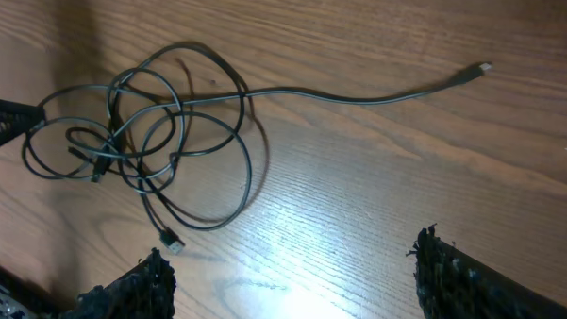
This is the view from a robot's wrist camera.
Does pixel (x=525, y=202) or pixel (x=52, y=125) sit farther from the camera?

pixel (x=52, y=125)

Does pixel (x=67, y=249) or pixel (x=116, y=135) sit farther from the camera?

pixel (x=67, y=249)

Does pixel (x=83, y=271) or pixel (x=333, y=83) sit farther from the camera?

pixel (x=83, y=271)

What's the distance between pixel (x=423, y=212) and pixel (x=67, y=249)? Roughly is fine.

50 cm

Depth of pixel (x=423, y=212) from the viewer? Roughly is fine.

28 cm

